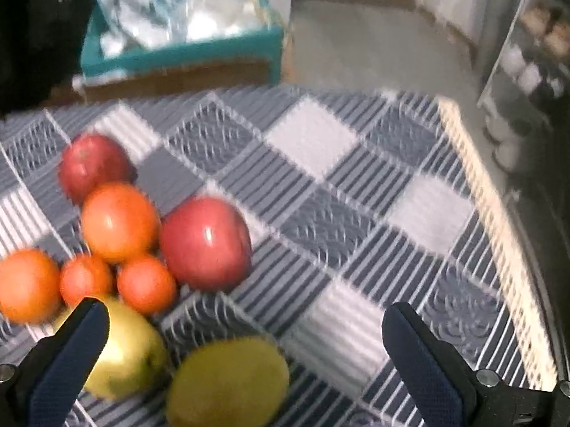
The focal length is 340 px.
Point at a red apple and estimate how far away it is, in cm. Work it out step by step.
Position in the image: (204, 237)
Opposite edges: (205, 196), (205, 290)
Size in the image = 290 - 196 = 94 px
Actual size ~ 6.6 cm
Distance from the camera = focal length * actual size / size in the image = 340 * 6.6 / 94 = 23.9 cm
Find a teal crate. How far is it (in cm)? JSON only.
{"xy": [262, 43], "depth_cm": 52.7}
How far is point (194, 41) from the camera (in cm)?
49.6
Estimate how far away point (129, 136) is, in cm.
34.6
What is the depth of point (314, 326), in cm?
25.0
